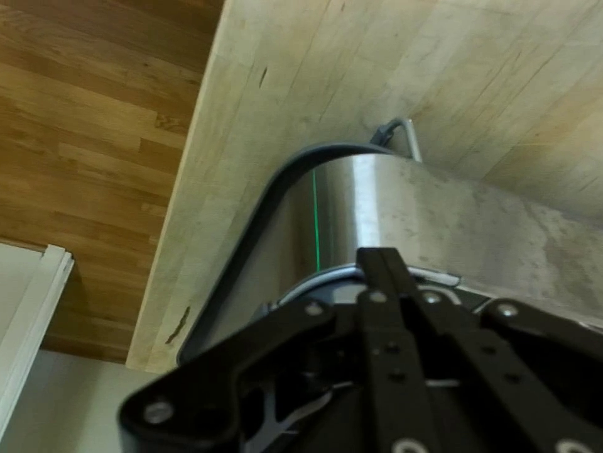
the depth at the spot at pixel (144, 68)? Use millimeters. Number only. 1234
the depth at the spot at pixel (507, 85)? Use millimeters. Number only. 252
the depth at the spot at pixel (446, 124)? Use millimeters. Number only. 271
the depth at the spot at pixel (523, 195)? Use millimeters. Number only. 314
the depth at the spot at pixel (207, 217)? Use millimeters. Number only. 333
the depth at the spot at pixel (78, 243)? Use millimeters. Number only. 1830
